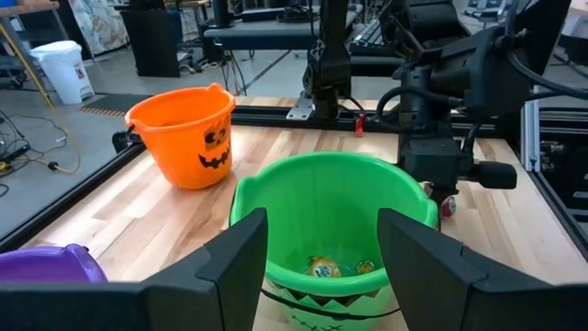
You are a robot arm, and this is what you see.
1. Should the TCP slide left or right to align with the bucket located at (198, 123)?
left
2. How far is the purple basket located at (66, 263) from the end of the gripper fingers in mm?
roughly 219 mm
3. How far ahead of the fingertips is the bucket located at (198, 123), measured along the gripper's pointing direction in mm?
roughly 311 mm
